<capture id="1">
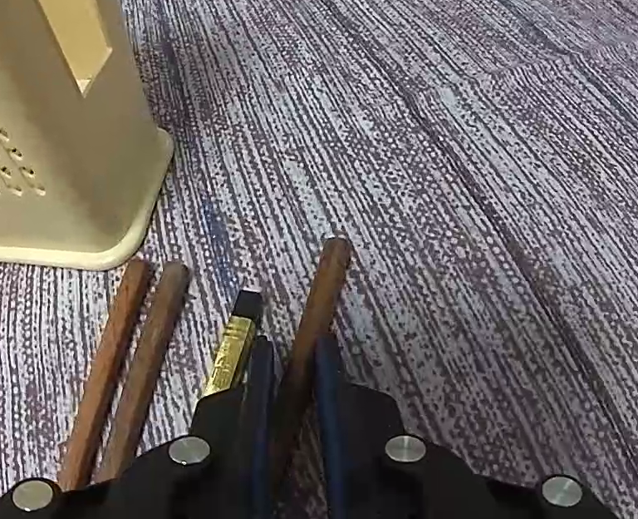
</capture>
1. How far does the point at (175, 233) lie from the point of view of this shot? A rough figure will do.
16 centimeters
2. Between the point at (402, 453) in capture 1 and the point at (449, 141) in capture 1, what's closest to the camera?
the point at (402, 453) in capture 1
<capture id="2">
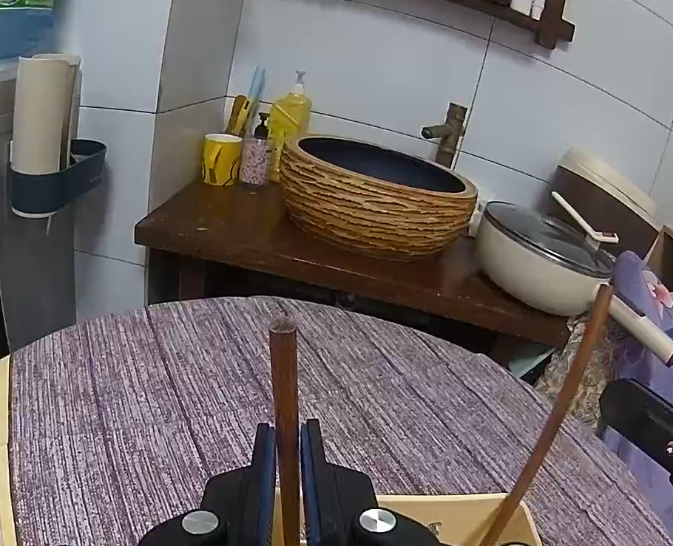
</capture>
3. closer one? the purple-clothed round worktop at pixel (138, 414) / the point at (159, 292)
the purple-clothed round worktop at pixel (138, 414)
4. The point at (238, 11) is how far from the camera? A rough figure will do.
94 centimeters
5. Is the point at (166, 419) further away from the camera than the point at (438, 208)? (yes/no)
no
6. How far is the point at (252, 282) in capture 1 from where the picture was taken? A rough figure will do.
15 centimeters
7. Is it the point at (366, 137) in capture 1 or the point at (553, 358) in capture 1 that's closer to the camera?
the point at (553, 358) in capture 1
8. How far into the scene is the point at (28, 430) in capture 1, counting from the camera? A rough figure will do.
12 centimeters
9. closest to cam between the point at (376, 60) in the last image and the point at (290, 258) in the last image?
the point at (290, 258) in the last image
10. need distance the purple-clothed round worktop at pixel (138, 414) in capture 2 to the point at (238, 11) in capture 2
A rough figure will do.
95 centimeters
